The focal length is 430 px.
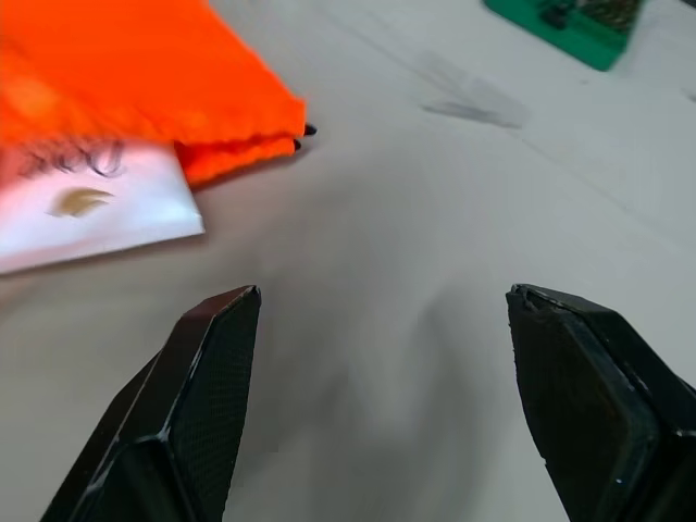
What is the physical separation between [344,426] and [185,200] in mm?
82

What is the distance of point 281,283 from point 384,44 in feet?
0.55

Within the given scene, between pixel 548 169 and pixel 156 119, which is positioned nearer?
pixel 156 119

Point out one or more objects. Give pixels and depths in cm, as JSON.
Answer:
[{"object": "white tube", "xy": [94, 212], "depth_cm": 12.3}]

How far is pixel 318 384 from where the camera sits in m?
0.12

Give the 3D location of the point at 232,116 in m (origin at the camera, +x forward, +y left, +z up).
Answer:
(0.148, 0.038, 0.050)

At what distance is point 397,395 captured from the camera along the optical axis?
0.12 m

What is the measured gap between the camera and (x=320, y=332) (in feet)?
0.41

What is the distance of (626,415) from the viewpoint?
5.9 cm

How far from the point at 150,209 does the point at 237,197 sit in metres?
0.03

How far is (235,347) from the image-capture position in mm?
81

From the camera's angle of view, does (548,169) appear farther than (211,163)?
Yes

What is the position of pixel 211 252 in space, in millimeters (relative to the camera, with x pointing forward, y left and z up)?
(133, 40, 2)

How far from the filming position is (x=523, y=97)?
0.778 ft

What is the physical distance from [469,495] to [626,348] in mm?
64

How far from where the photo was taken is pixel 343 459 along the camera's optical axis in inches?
4.16

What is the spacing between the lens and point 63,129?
125 millimetres

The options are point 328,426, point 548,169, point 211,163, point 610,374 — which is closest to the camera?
point 610,374
